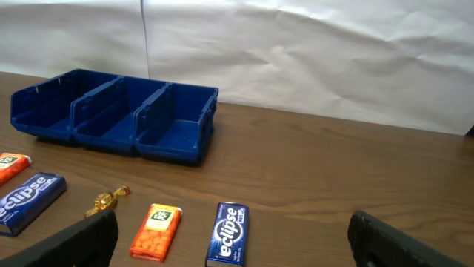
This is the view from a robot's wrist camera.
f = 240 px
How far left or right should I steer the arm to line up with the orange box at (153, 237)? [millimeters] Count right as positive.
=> -90
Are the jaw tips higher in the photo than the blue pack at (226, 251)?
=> Yes
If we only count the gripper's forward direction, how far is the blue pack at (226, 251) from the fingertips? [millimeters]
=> 84
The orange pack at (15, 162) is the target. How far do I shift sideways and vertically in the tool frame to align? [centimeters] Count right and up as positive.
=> [-30.9, -11.8]
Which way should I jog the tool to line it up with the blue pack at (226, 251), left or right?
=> left
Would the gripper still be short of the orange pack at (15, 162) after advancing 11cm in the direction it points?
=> Yes
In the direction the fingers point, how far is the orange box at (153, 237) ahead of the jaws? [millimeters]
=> 102
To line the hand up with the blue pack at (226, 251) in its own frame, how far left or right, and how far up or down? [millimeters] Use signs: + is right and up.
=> [-11, -142]
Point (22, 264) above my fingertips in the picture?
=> No
